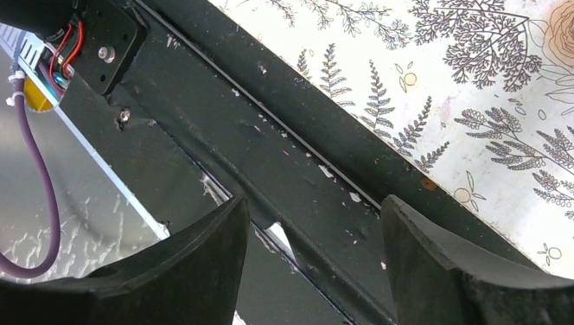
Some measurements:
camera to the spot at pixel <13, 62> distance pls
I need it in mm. Approximately 397 mm.
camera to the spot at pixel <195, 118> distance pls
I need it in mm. Approximately 285 mm.
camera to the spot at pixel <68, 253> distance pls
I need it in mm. Approximately 347 mm.
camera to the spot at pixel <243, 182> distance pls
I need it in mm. Approximately 264 mm.
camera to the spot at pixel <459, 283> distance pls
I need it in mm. Approximately 67 mm.
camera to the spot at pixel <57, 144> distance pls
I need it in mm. Approximately 361 mm.
